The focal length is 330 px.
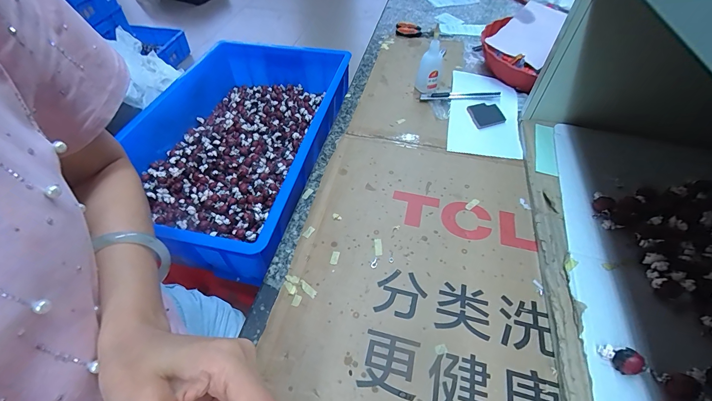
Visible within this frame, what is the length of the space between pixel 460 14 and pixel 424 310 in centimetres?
80.8

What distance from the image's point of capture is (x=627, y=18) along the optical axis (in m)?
0.337

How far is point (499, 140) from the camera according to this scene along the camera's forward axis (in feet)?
1.589

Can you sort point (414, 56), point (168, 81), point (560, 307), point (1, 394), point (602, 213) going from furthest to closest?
1. point (168, 81)
2. point (414, 56)
3. point (602, 213)
4. point (560, 307)
5. point (1, 394)

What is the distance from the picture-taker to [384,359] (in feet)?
0.955

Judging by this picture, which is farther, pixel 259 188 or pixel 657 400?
pixel 259 188

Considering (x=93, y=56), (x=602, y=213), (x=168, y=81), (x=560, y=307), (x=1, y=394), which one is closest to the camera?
(x=1, y=394)

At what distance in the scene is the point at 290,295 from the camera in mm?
328

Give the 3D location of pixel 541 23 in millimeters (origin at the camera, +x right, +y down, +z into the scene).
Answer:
(359, -343, 642)

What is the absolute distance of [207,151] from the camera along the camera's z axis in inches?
30.40

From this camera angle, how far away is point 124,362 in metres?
0.182

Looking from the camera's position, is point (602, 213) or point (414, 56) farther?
point (414, 56)

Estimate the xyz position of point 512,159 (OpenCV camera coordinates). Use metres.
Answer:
(0.220, -0.058, 0.468)

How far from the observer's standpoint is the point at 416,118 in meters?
0.525

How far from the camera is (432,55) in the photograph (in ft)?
1.772

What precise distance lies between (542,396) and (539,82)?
414 mm

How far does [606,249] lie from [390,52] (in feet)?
1.723

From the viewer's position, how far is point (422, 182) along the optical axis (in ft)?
1.416

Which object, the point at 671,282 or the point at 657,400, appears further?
the point at 671,282

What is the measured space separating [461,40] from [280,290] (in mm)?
680

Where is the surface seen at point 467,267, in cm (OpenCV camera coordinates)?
(11.9, 7.2, 35.2)

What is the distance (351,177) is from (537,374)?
0.945 ft

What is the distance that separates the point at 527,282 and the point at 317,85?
856mm
